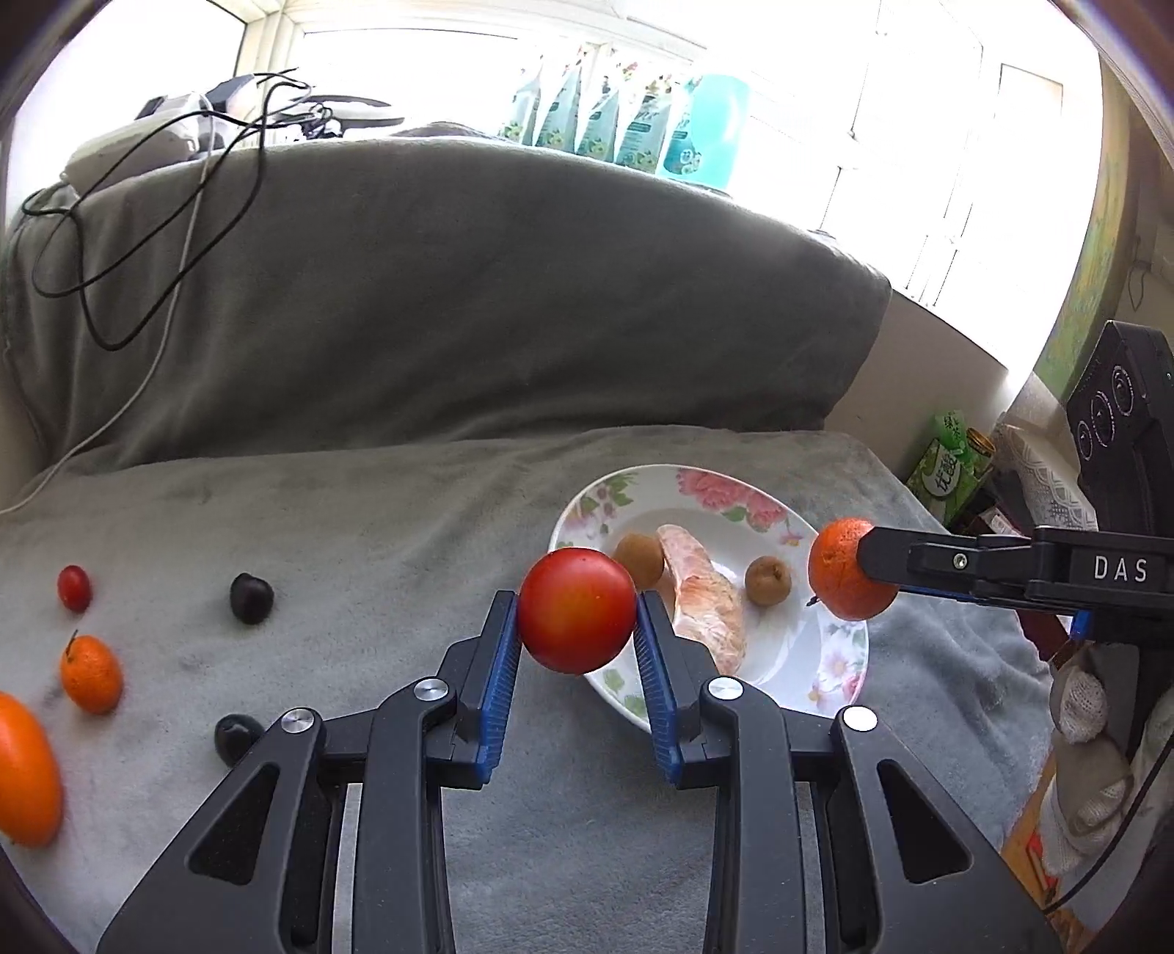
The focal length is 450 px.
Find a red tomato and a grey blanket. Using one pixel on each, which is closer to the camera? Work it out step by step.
Red tomato: pixel (577, 601), depth: about 10.6 cm
Grey blanket: pixel (385, 551), depth: about 21.9 cm
Comparison: 10.6 < 21.9
Closer to the camera: red tomato
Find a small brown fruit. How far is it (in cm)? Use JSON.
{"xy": [768, 577], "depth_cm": 23.0}
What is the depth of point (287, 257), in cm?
20.3
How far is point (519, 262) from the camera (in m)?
0.264
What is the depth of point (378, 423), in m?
0.301
